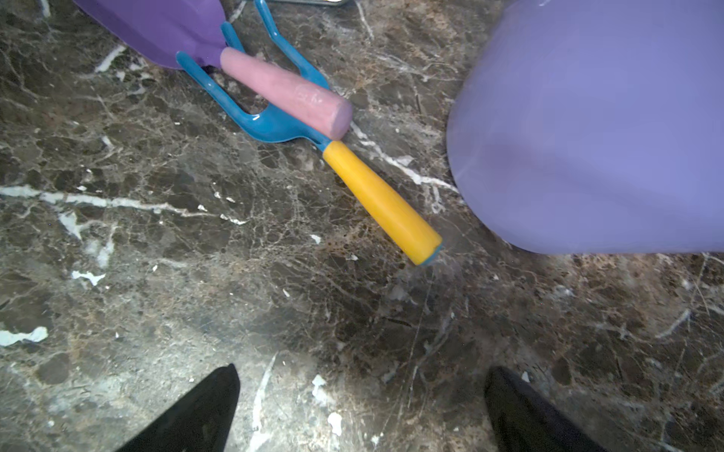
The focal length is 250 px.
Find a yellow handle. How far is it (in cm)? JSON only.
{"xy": [408, 229], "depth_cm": 16.8}
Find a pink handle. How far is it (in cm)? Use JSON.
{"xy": [310, 102], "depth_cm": 16.0}
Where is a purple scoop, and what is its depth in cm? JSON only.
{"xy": [162, 27], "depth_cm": 18.6}
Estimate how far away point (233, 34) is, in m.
0.182
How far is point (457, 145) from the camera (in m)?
0.182
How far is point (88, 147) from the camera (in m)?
0.172
